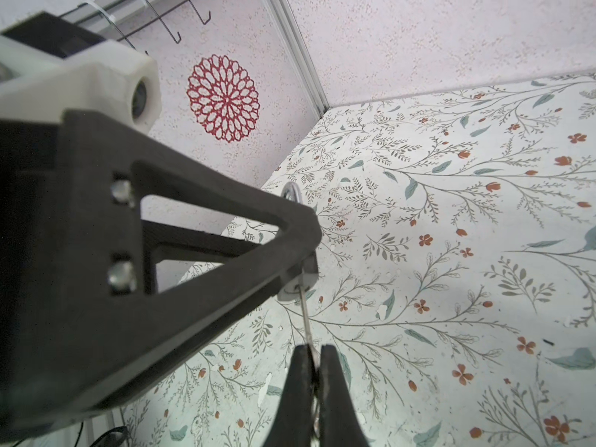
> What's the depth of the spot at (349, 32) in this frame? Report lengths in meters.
That's 0.549 m.
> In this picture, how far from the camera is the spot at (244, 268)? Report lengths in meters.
Its depth is about 0.077 m.
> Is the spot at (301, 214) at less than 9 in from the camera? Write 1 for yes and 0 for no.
1
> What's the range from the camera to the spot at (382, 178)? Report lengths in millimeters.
It's about 400 mm away.
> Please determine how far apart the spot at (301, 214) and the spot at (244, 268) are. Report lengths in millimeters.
Straight line: 33 mm.
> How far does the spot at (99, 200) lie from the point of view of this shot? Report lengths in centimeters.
Roughly 6.1 cm from the viewpoint.
